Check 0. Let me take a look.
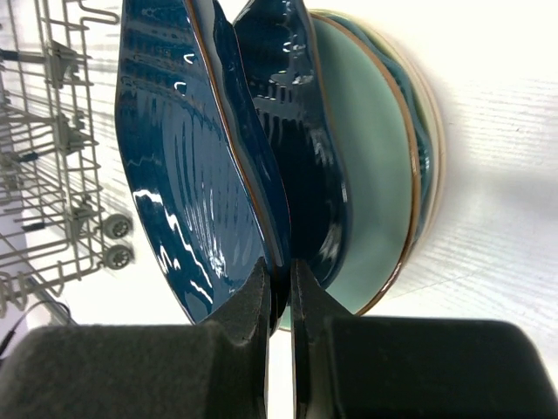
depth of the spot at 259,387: 6 centimeters.
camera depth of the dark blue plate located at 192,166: 19 centimeters.
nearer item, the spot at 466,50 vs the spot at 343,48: The spot at 343,48.
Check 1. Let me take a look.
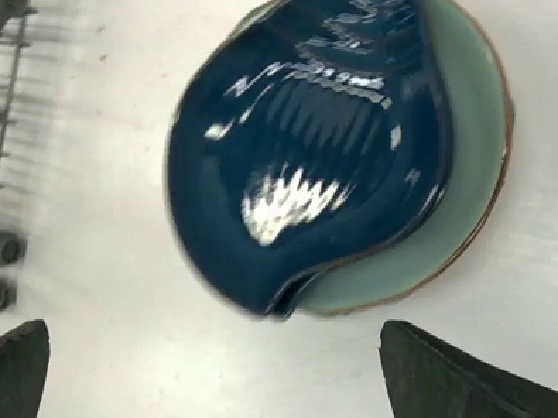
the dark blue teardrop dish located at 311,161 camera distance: 31 centimeters.
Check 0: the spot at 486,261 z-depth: 21 centimeters.
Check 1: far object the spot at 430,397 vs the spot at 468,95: The spot at 468,95.
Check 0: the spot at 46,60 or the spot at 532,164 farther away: The spot at 46,60.
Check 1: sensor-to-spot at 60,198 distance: 49 centimeters.
